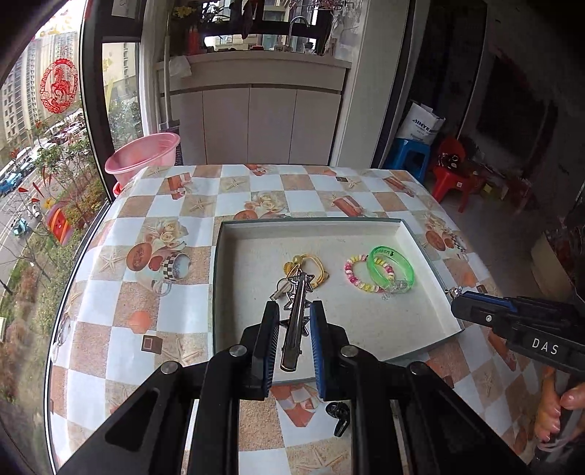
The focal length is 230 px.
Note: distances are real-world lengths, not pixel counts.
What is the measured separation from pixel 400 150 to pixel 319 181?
1342 mm

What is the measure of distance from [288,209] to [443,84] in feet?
6.667

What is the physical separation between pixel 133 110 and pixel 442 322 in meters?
1.715

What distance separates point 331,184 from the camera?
462 mm

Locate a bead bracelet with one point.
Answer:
(351, 275)

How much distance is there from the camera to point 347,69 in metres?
1.043

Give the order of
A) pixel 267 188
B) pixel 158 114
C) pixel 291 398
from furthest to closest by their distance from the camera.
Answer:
pixel 158 114
pixel 267 188
pixel 291 398

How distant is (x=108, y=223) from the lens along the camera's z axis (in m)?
0.295

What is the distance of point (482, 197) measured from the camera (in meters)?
2.015

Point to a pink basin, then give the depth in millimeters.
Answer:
(143,154), 901 millimeters

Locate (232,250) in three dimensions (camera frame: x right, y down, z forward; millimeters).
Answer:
(-87, 1, 306)

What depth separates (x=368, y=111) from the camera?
1171 mm

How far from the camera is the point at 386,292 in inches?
11.18

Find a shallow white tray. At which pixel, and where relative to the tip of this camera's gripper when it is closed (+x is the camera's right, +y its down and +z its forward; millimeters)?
(384, 314), offset (112, 46, 129)

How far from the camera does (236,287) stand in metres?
0.267

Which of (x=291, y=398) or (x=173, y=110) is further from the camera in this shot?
(x=173, y=110)

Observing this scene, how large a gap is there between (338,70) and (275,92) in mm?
418

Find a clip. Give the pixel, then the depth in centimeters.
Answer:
(295, 326), 12.4 centimeters

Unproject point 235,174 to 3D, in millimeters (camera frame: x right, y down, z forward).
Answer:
(-128, -164, 456)

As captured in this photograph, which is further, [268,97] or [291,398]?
[268,97]

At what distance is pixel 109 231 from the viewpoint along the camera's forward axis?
0.283m

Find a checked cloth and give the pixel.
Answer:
[176,292]

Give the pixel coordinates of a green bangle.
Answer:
(391, 269)
